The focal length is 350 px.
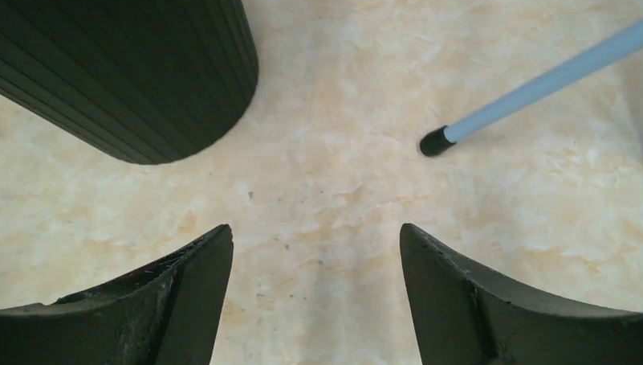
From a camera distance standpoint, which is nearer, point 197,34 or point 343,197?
point 197,34

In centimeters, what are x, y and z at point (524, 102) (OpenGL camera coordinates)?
(12.8, 5.0, -21.6)

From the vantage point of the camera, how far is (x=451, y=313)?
0.090 metres

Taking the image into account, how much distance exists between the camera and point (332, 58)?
34.4 centimetres

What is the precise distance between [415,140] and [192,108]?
0.603 feet

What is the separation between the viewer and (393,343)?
23.5 cm

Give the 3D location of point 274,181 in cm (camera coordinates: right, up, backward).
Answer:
(-4.0, 0.1, -29.7)

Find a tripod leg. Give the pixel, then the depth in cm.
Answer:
[436,141], 27.0 cm

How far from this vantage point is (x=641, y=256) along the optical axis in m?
0.236

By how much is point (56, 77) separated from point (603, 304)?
0.371 m

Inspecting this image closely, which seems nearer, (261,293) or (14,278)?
(261,293)

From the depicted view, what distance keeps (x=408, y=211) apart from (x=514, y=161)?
9.6 cm

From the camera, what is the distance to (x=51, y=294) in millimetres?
282

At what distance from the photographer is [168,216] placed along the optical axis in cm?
29.7

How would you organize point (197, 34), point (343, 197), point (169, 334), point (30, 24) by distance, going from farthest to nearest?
point (343, 197) → point (197, 34) → point (30, 24) → point (169, 334)

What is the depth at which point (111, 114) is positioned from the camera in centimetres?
23.9

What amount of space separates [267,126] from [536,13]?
11.19 inches

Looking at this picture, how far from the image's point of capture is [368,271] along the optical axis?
25.7cm
